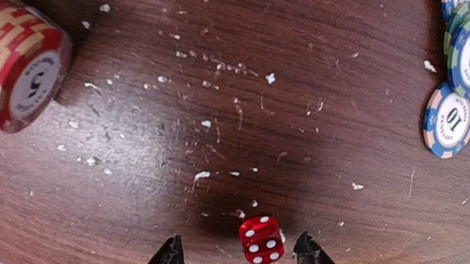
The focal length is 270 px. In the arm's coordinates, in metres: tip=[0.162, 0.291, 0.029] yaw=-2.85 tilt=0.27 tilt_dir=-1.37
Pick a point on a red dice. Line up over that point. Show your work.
Red dice: pixel (259, 233)
Where the gripper would land: (239, 242)
Error right in the image: about 0.008 m
Error up in the image: about 0.003 m
Image right, in the arm's axes = (cos(yaw), sin(yaw)) = (cos(-2.85), sin(-2.85)) = (-0.958, -0.287)
Image up, in the arm's axes = (-sin(yaw), cos(yaw)) = (0.287, -0.958)
Move = error right * image right + error up * image up = 0.008 * (-0.958, -0.287) + 0.003 * (0.287, -0.958) = (-0.007, -0.005) m
Target = tip + move = (0.162, 0.291) + (-0.007, -0.005) = (0.155, 0.286) m
Distance to move = sqrt((-0.007)^2 + (-0.005)^2) = 0.009 m
Lined up already (within 0.02 m)? 0.009 < 0.02, so yes
